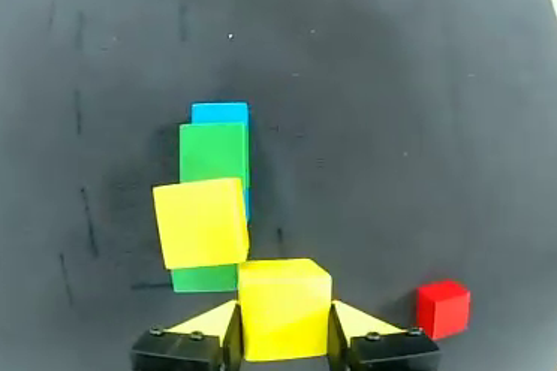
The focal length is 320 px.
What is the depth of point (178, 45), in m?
0.188
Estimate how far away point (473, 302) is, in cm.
21.4
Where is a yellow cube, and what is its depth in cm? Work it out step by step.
Position in the image: (285, 307)
Edges: (241, 310), (330, 310)
Apparent size = 330 - 241 = 89 px
Real size ~ 3.1 cm
Depth = focal length * real size / apparent size = 320 * 3.1 / 89 = 11.1 cm
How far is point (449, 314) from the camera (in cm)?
18.0
